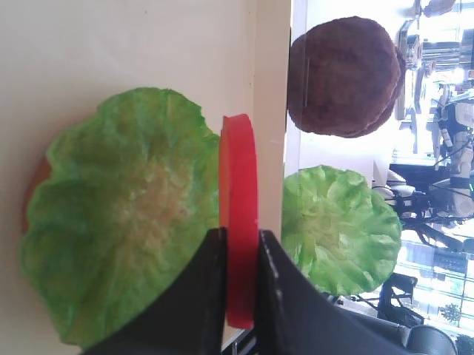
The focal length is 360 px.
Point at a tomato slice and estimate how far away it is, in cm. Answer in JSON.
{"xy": [238, 157], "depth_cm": 10.5}
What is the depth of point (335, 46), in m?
0.274
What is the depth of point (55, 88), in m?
0.146
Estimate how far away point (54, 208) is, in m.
0.129
